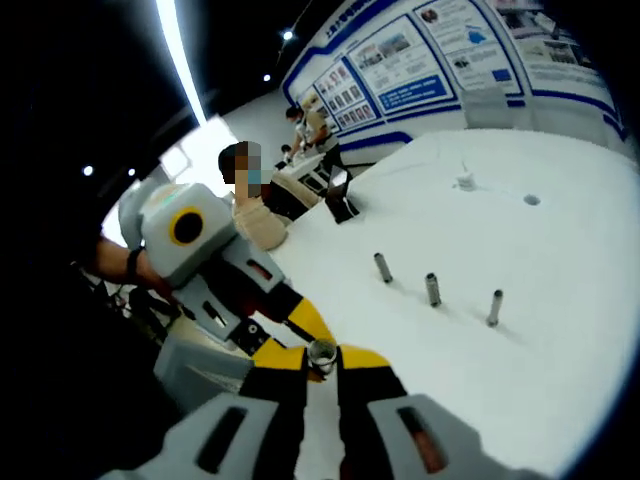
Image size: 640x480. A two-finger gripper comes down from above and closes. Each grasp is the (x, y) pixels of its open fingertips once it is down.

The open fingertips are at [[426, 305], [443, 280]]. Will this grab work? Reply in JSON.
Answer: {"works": true}

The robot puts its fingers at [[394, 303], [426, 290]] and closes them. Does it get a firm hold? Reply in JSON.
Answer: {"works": false, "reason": "finger_hits_object"}

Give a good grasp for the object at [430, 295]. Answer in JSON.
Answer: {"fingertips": [[423, 293], [443, 289]]}

